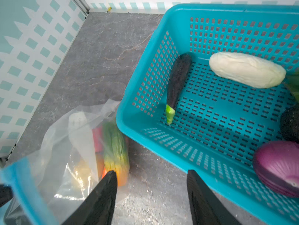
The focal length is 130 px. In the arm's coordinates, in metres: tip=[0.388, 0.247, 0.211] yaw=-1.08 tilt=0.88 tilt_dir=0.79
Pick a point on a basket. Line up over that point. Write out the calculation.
Basket: pixel (227, 11)
Where the gripper would land: (181, 165)
Offset right in the picture: about 0.113 m
Offset up in the picture: about 0.233 m
Picture right, in the arm's axes = (cos(yaw), sin(yaw)) = (cos(-1.08), sin(-1.08)) = (0.471, -0.882)
Picture up, in the arm's axes = (-sin(yaw), cos(yaw)) = (0.882, 0.471)
Move = offset right * picture right + offset up * picture up = 0.113 * (0.471, -0.882) + 0.233 * (0.882, 0.471) = (0.259, 0.010) m
Target = tip + move = (0.388, 0.247) + (0.259, 0.010) = (0.647, 0.257) m
Length of the move = sqrt(0.259^2 + 0.010^2) = 0.259 m
Lined up to begin with (within 0.02 m)? 0.259 >= 0.02, so no
